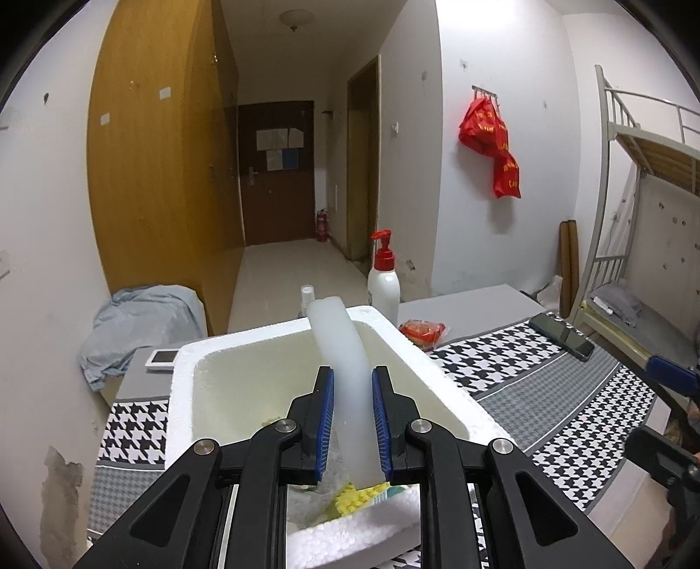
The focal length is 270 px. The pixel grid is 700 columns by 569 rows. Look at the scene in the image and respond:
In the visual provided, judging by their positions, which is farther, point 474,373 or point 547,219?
point 547,219

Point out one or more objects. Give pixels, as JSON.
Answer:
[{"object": "metal bunk bed", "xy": [638, 145]}]

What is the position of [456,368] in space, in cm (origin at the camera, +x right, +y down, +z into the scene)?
(16.6, 10.1, 39.7)

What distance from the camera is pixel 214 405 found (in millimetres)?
177

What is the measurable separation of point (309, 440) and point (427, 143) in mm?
1589

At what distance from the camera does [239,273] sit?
270.7 centimetres

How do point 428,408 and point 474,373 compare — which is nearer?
point 428,408

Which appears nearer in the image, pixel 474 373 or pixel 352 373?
pixel 352 373

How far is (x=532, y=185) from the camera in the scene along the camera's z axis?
143.3 cm

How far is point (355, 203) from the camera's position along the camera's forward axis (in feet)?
8.865

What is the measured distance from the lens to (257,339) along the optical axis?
0.200 meters

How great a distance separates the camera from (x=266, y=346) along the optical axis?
20.2cm

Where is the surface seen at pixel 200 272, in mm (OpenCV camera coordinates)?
(-793, -166, 1241)

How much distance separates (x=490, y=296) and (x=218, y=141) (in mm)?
2241

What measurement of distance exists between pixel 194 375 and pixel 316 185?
3806 mm

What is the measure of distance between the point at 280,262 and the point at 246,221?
1.055 meters

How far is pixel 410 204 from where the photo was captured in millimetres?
1590

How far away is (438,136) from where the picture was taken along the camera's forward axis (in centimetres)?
116.8
